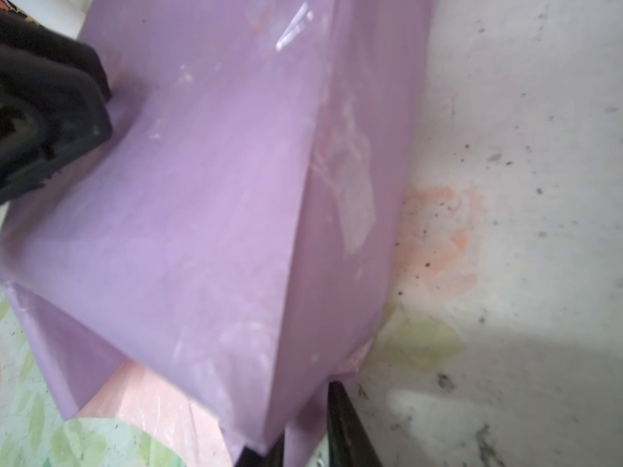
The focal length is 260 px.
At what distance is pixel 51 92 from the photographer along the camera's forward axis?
0.06 meters

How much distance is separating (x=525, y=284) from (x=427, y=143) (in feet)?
0.20

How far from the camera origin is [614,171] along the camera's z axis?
86mm

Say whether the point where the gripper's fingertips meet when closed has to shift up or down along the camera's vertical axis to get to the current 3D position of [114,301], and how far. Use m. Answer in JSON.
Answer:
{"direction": "up", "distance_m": 0.042}

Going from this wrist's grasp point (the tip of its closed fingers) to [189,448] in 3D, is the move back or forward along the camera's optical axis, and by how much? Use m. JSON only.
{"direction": "forward", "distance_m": 0.033}

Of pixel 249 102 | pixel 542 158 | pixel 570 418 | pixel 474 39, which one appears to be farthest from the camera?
pixel 474 39

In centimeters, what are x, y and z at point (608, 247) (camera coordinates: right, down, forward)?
(9.0, 0.4, 8.1)

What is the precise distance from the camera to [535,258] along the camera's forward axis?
0.09m

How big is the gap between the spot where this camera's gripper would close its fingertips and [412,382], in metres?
0.04

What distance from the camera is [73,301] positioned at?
63mm

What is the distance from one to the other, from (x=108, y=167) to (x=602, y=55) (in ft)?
0.54

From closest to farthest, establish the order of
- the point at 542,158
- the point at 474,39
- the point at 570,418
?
the point at 570,418 → the point at 542,158 → the point at 474,39

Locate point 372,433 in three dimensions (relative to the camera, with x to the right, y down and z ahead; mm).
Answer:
(22, 69, 93)

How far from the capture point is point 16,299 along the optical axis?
10.5cm

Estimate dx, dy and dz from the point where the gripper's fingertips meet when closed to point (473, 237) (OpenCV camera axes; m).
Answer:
(0.063, -0.054, 0.006)

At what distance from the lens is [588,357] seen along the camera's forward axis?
0.250 feet

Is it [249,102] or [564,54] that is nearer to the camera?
[249,102]

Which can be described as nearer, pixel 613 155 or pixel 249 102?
pixel 249 102

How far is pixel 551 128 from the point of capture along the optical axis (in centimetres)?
9.7

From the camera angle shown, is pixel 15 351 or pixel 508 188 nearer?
pixel 508 188

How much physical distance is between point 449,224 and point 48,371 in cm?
18.1

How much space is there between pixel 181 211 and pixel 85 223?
3.6cm

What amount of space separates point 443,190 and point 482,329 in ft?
0.17

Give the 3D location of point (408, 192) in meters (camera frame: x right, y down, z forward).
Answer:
(0.041, -0.016, 0.112)

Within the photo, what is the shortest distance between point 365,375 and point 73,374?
0.433 ft

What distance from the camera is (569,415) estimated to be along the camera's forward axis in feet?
0.24

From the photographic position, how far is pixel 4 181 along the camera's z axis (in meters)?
0.06
